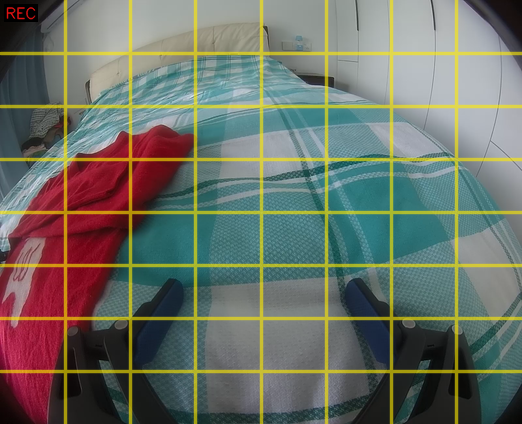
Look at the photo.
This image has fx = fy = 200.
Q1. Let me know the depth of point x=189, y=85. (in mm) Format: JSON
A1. {"answer_mm": 871}

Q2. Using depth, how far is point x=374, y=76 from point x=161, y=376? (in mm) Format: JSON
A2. {"answer_mm": 1585}

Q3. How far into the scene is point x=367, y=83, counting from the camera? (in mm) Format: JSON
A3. {"answer_mm": 1025}

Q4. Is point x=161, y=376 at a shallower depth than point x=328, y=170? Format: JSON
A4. {"answer": true}

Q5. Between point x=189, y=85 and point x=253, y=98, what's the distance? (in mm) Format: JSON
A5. {"answer_mm": 860}

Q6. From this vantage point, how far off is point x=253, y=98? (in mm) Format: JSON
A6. {"answer_mm": 329}

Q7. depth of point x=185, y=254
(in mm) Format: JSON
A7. {"answer_mm": 110}

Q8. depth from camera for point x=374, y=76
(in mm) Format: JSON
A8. {"answer_mm": 919}

